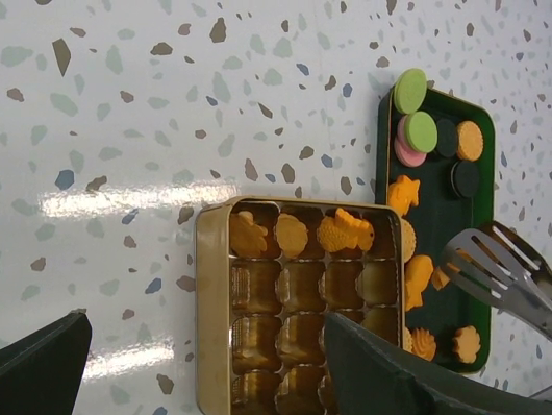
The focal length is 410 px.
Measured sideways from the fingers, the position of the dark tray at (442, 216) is 10.4in right.
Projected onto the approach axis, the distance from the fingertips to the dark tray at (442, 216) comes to 10.5in.
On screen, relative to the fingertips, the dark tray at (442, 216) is higher.
